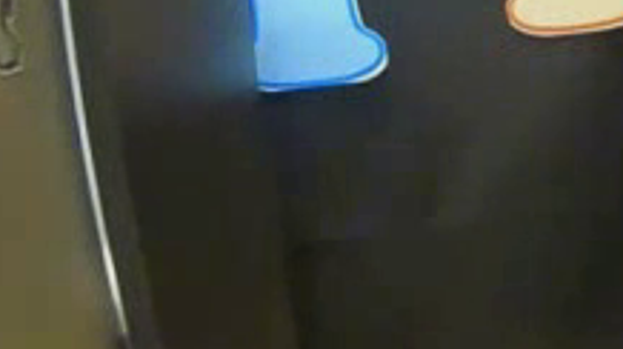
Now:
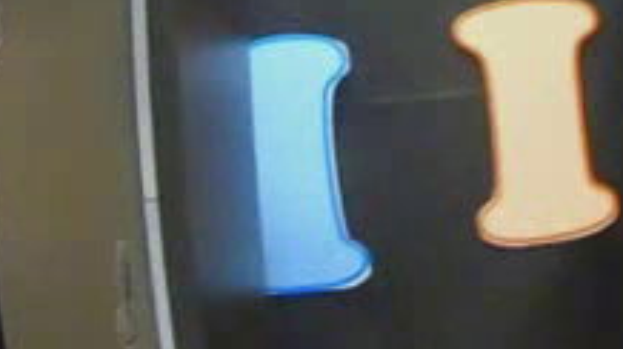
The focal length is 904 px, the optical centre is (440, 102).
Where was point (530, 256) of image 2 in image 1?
[563, 48]
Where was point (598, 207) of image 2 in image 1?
out of view
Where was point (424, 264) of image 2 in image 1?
[446, 56]
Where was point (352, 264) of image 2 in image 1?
[366, 55]
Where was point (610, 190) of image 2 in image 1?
out of view
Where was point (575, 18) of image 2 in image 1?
out of view
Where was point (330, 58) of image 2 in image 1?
out of view
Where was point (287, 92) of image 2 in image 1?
out of view
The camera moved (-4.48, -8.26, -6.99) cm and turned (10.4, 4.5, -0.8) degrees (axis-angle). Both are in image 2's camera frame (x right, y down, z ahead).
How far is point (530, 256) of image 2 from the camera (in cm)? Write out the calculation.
Match in image 1: (563, 48)
Lens distortion: too large to triangulate
Depth ≈ 98.5 cm
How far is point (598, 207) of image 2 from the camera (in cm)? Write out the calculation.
Match in image 1: out of view, so can't triangulate
Depth ≈ 100.7 cm
